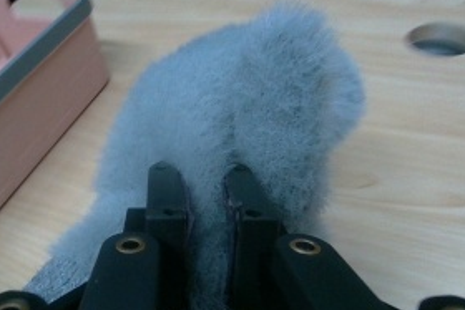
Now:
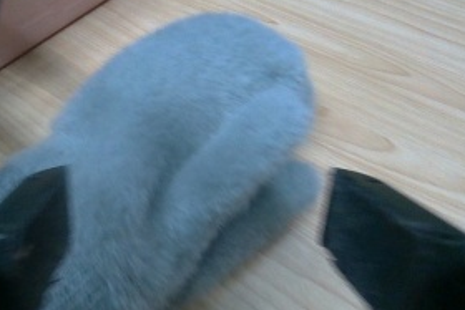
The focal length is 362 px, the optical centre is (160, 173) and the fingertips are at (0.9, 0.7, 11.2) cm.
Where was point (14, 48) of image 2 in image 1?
[15, 180]
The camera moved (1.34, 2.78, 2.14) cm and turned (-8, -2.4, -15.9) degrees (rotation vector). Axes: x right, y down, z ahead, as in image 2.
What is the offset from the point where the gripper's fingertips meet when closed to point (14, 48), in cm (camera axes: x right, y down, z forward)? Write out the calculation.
Match in image 1: (15, 180)
Lens distortion: small
Corrected for the turn = (15, 180) rotated by (8, 2.4, 15.9) degrees = (41, 92)
Parallax in y = 92 - 48 = 44 px
Pixels from centre = 92 - 173 = -81 px
Depth = (focal length * move down - pixels from centre * move ahead) / parallax = (362 * 2.78 - (-81) * 2.14) / 44 = (1006.36 - (-173.34)) / 44 = 1179.7 / 44 = 26.8 cm
Right of the camera = (x - centre x) * depth / focal length = (14 - 160) * 26.8 / 362 = -10.8 cm
Down from the camera = (y - centre y) * depth / focal length = (48 - 173) * 26.8 / 362 = -9.3 cm
From the fingertips = (right, down, depth) - fingertips = (-10.8, -9.3, 26.8) - (0.9, 0.7, 11.2) = (-11.7, -10.0, 15.6) cm
Would the fingertips close on that exact spot? no
